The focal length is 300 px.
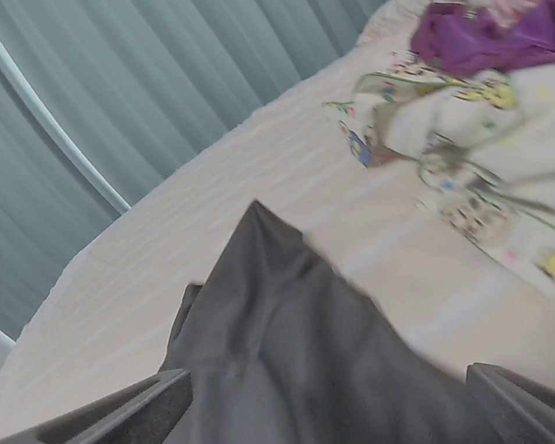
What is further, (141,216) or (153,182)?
(153,182)

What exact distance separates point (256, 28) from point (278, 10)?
128 mm

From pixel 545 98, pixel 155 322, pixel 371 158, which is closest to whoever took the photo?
pixel 545 98

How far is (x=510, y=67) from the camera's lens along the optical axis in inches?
5.96

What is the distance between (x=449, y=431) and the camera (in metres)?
0.087

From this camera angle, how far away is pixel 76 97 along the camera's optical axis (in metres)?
1.219

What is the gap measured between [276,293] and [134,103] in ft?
4.571

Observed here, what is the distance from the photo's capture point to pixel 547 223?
0.122m

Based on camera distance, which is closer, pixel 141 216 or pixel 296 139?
pixel 296 139

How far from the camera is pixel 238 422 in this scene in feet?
0.510

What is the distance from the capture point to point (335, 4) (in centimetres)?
120.6

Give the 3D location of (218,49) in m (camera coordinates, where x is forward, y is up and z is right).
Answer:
(1.226, 0.753, -0.276)

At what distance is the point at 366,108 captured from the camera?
23.0cm

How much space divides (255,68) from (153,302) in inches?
47.70

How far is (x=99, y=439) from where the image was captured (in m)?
0.052

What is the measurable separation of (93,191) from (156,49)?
74.9cm

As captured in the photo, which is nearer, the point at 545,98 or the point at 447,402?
the point at 447,402

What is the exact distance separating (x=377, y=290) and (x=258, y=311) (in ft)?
0.253

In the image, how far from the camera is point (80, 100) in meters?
1.229

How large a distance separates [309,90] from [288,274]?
72.6 cm

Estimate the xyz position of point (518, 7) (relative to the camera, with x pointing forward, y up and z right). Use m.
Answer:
(0.167, 0.180, 0.192)

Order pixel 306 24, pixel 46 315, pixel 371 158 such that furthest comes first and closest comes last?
1. pixel 306 24
2. pixel 46 315
3. pixel 371 158

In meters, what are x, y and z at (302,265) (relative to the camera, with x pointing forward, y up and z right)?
(0.196, -0.029, 0.016)
